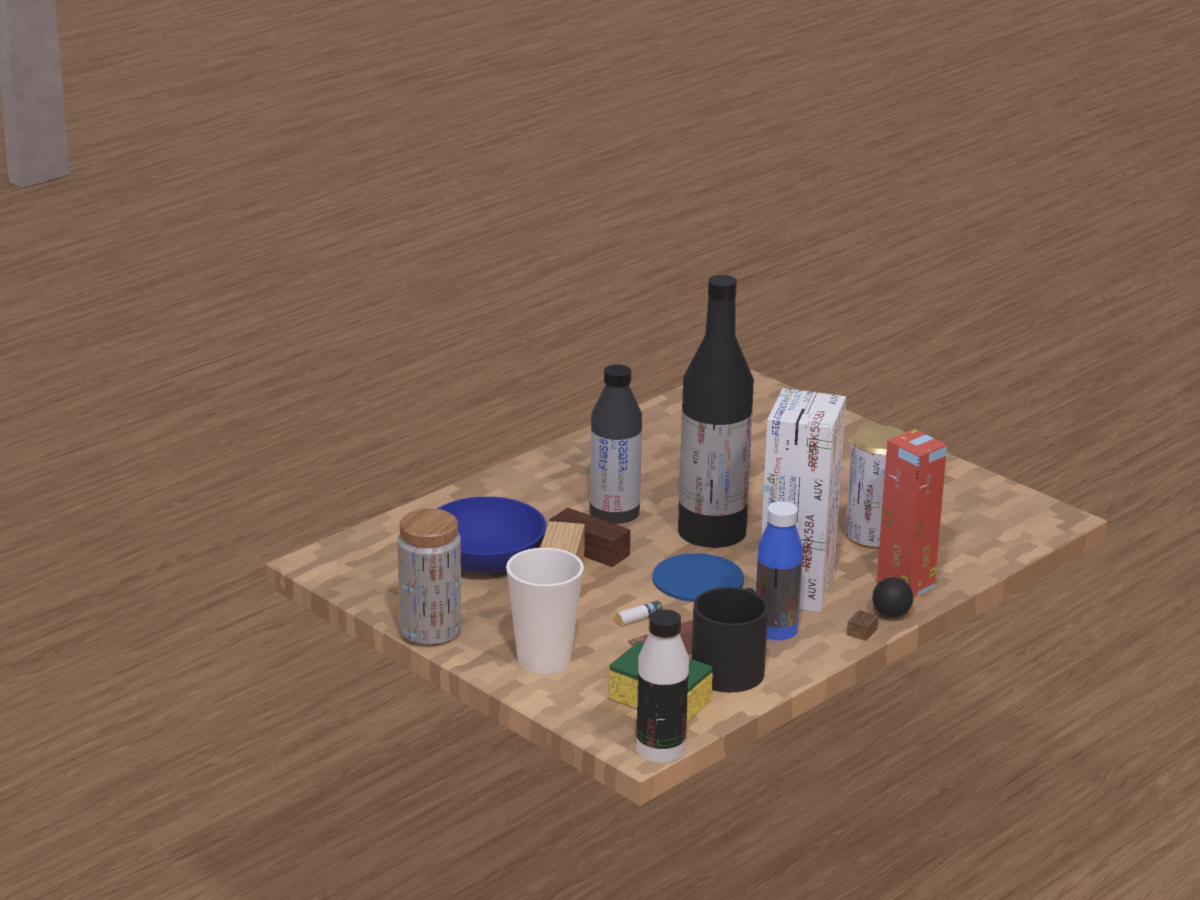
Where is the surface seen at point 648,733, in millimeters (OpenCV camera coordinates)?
(46, 267, 2434)

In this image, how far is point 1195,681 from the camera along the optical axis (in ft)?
13.091

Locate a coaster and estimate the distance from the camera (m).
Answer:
(695, 575), 2.753 m

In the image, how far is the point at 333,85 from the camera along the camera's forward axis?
20.982 feet

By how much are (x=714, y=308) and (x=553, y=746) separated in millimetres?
514

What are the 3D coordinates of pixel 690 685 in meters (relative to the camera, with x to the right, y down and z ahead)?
(0.087, 0.227, 2.492)

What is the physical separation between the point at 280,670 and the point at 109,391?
1.062m

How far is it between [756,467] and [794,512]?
395mm

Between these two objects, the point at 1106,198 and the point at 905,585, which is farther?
the point at 1106,198

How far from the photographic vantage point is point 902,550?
2.705 meters

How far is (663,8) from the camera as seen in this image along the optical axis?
700.0 centimetres

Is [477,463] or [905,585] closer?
[905,585]

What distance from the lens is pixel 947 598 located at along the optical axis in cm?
272.7

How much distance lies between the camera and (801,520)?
265.3cm

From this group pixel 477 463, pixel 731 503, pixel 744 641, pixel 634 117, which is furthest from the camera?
pixel 634 117

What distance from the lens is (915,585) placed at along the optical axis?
2720 millimetres

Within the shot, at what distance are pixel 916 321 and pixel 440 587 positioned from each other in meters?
2.742

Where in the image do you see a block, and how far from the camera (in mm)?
[599, 537], 2768 mm

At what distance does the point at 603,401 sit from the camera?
2.809 meters
